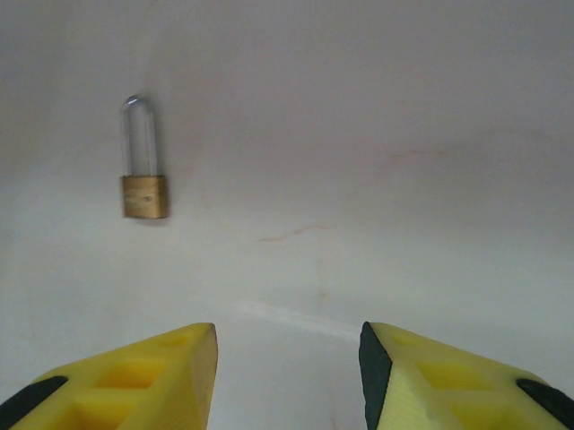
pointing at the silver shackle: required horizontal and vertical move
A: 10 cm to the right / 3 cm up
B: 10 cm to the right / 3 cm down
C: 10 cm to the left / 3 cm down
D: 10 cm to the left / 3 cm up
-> D: 10 cm to the left / 3 cm up
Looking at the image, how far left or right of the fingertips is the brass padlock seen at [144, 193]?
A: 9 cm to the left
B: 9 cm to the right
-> A: 9 cm to the left
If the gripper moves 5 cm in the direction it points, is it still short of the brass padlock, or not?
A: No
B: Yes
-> B: Yes
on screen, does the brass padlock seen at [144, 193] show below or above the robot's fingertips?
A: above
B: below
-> A: above
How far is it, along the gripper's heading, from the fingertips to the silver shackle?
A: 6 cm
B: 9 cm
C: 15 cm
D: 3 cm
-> C: 15 cm
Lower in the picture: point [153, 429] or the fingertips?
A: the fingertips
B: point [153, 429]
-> B: point [153, 429]
